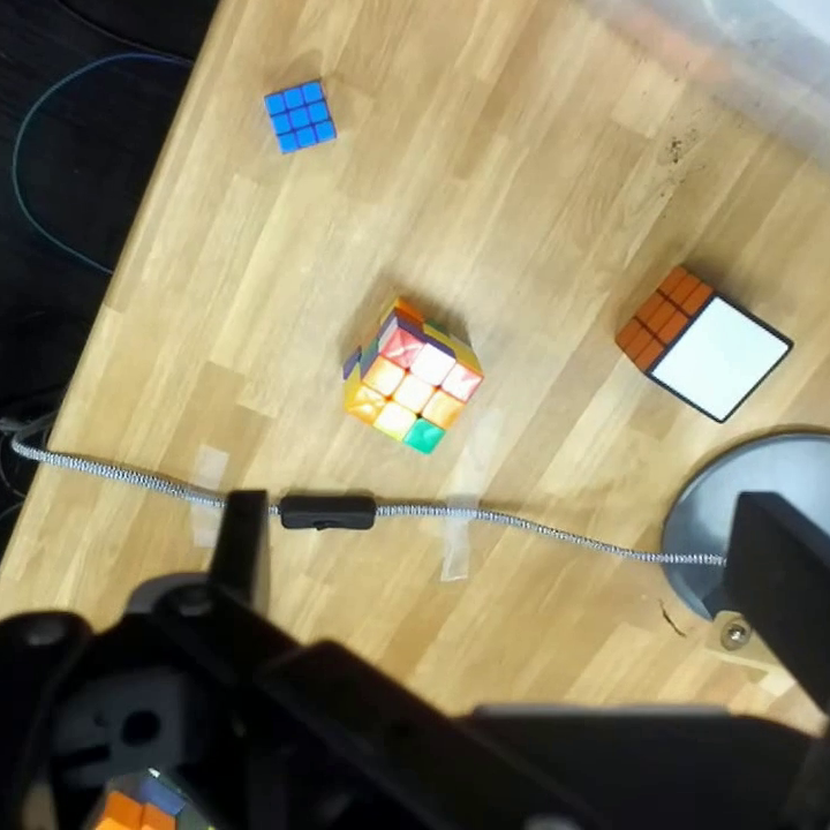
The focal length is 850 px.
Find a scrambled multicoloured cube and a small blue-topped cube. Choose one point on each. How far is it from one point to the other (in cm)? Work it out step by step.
Scrambled multicoloured cube: at (414, 372), depth: about 44.1 cm
Small blue-topped cube: at (301, 117), depth: about 42.4 cm
Difference across the image: about 14.0 cm
Depth difference = 44.1 - 42.4 = 1.7 cm
Straight-line distance = sqrt(difference across the image^2 + depth difference^2) = sqrt(14.0^2 + 1.7^2) = 14.1 cm
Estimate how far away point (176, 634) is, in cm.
10.9
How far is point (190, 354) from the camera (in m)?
0.504
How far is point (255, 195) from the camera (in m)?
0.467
